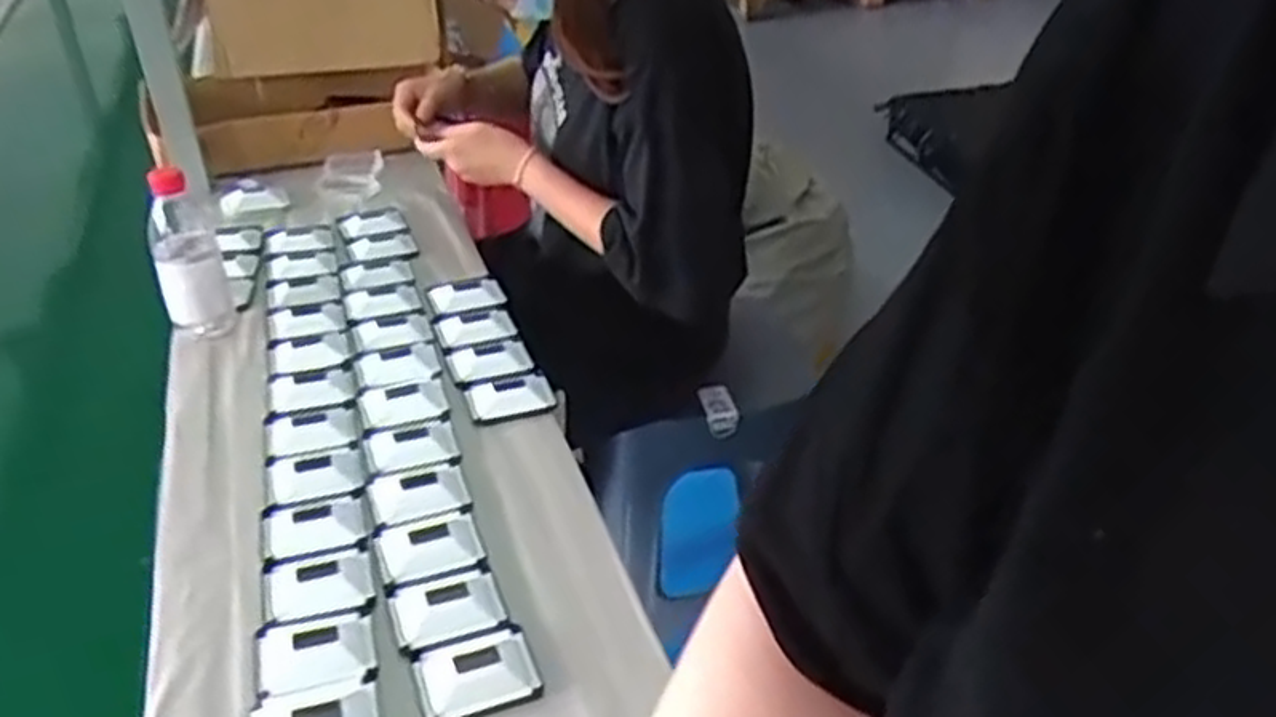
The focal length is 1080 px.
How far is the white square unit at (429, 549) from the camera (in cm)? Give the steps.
Opposite edges: (378, 562), (478, 535)
Actual size ≈ 8.1 cm
Apparent size = √((478 − 378)² + (562 − 535)²) = 104 px
Distance = focal length × actual size ÷ apparent size = 1080 × 8.1 ÷ 104 = 84.1 cm
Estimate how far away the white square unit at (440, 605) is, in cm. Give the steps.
Opposite edges: (393, 623), (499, 592)
Actual size ≈ 8.0 cm
Apparent size = √((499 − 393)² + (623 − 592)²) = 110 px
Distance = focal length × actual size ÷ apparent size = 1080 × 8.0 ÷ 110 = 78.5 cm
